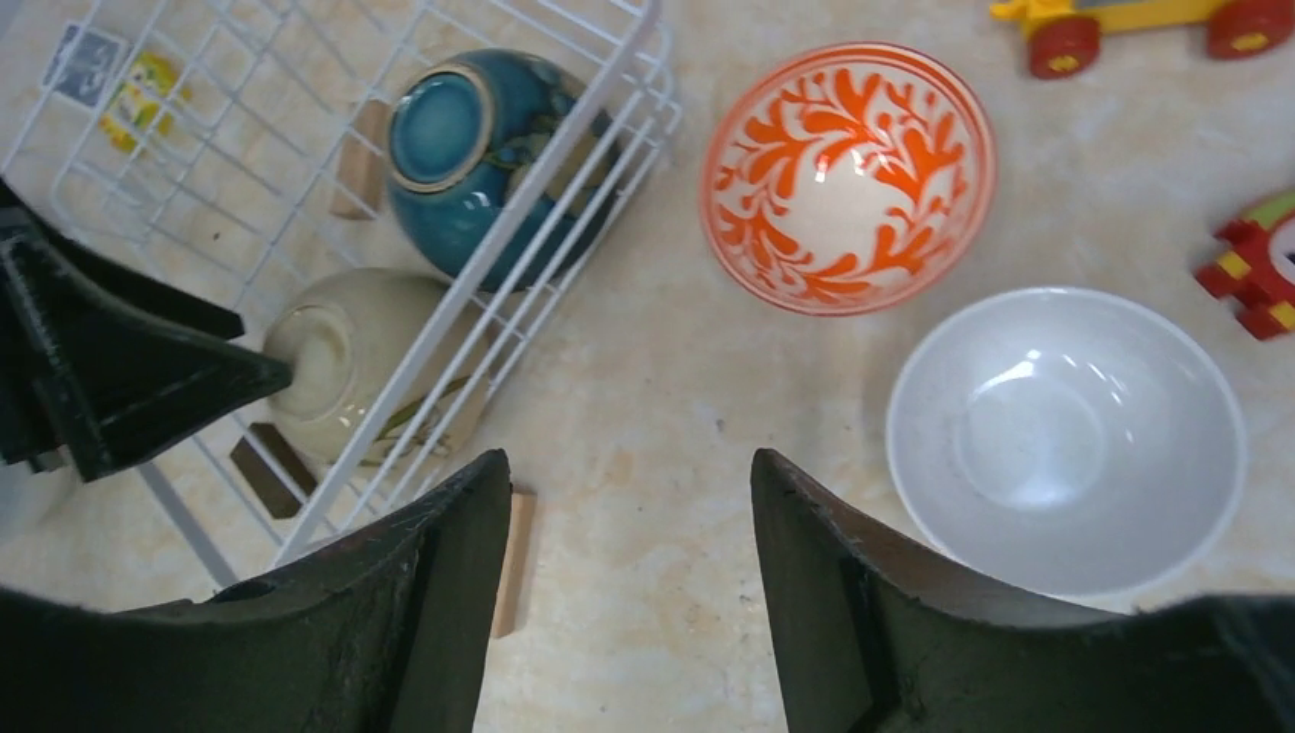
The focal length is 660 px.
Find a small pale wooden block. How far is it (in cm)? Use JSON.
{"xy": [358, 159], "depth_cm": 41.6}
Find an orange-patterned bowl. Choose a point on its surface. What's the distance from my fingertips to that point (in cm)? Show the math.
Where the fingertips would meet: at (630, 462), depth: about 14.9 cm
Orange-patterned bowl: at (851, 168), depth: about 30.6 cm
Ahead = object depth - fingertip depth = 30.6 - 14.9 = 15.7 cm
Right of the fingertips: about 9.8 cm
Down from the fingertips: about -11.4 cm
Straight-line distance = sqrt(ahead^2 + right^2 + down^2) = sqrt(15.7^2 + 9.8^2 + (-11.4)^2) = 21.7 cm
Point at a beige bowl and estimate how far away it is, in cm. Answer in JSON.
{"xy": [344, 335], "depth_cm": 30.2}
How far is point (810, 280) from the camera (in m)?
0.30
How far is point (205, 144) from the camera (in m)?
0.47
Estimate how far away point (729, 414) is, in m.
0.33
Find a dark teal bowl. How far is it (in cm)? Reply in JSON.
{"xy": [478, 115], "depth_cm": 28.8}
